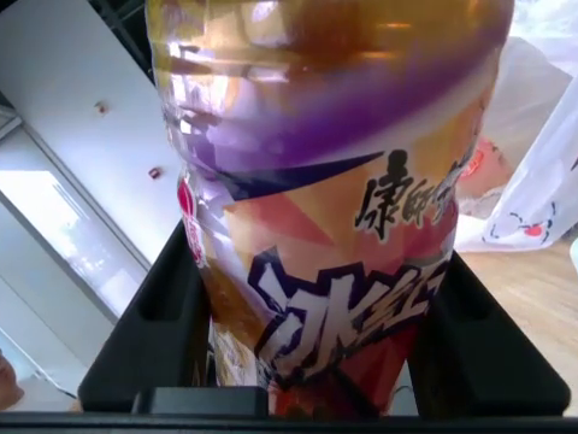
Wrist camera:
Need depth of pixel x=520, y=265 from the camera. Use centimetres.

Roughly 38.0cm.

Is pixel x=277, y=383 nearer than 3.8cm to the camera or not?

No.

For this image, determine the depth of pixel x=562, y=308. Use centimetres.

Roughly 31.3cm.

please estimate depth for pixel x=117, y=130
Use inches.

Roughly 131.8in.

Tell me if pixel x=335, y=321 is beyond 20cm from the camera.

No.

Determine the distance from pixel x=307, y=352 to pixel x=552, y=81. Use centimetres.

Roughly 58.2cm.

